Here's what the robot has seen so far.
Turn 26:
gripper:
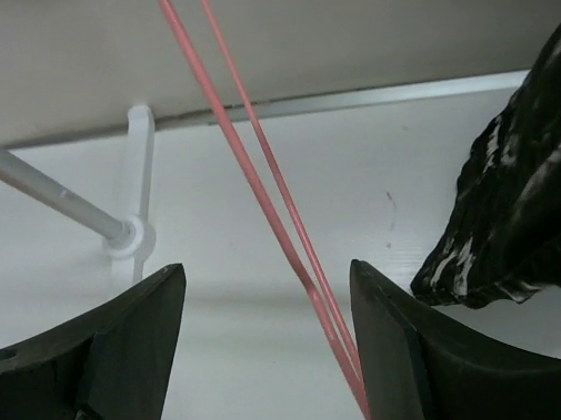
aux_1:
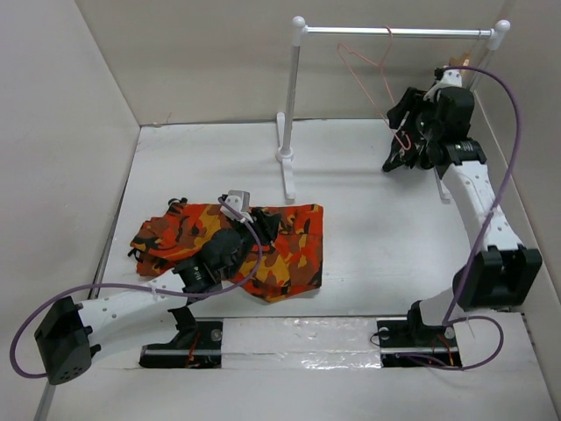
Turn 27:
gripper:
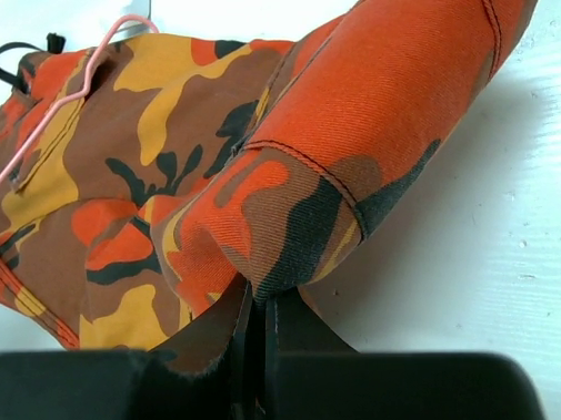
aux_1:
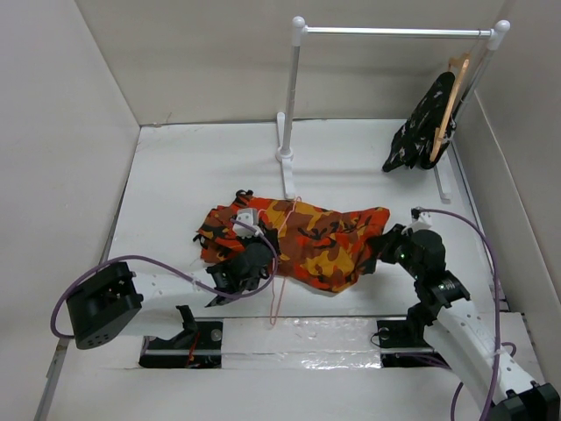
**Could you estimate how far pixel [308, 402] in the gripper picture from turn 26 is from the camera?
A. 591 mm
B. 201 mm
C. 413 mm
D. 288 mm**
C

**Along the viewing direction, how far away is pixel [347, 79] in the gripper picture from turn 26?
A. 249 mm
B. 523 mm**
B

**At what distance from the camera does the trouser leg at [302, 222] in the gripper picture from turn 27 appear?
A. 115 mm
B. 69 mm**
A

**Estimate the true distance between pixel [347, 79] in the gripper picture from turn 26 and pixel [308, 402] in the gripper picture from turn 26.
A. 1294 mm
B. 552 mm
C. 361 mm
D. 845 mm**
C

